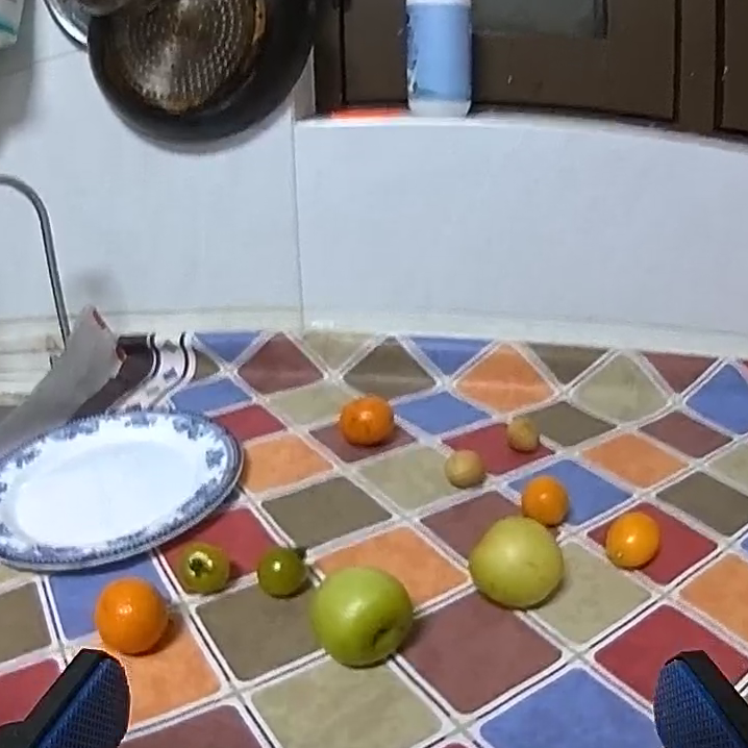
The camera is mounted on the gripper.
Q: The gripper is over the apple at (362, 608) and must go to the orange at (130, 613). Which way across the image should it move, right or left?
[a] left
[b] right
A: [a] left
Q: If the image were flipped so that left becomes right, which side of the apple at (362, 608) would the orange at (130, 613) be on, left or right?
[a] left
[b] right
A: [b] right
